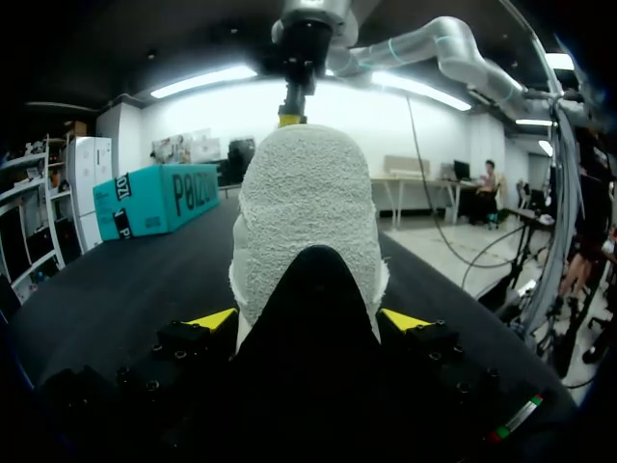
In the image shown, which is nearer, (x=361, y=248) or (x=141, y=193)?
(x=361, y=248)

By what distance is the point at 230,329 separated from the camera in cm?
8.9

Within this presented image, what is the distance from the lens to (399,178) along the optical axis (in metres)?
2.70

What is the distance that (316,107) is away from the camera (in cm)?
277.0

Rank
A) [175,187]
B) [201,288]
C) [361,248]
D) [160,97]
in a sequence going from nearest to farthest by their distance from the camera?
[361,248] → [201,288] → [175,187] → [160,97]

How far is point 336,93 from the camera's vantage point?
2.73 meters

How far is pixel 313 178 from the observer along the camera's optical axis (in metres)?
0.09

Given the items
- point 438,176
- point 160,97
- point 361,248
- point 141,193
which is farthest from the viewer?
point 438,176

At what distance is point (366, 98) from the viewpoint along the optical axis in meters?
2.81

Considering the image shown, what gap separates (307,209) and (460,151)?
4.97m

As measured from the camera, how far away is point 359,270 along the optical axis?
0.290ft

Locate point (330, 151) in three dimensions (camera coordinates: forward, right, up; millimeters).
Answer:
(89, 10, 40)

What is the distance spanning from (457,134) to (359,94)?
2437mm

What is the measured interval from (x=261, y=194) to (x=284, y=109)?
7.06 inches

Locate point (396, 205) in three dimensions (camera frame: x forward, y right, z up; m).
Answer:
(3.208, 1.482, 0.520)

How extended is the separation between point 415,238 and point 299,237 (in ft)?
9.03

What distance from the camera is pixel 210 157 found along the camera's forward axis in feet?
8.57

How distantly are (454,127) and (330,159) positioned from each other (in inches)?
194.66

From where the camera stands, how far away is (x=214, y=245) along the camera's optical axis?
0.987 ft

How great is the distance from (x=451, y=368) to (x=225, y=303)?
0.17 meters

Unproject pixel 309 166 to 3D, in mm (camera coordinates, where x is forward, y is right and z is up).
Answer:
(89, 0, 32)

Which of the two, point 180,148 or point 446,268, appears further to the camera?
point 180,148
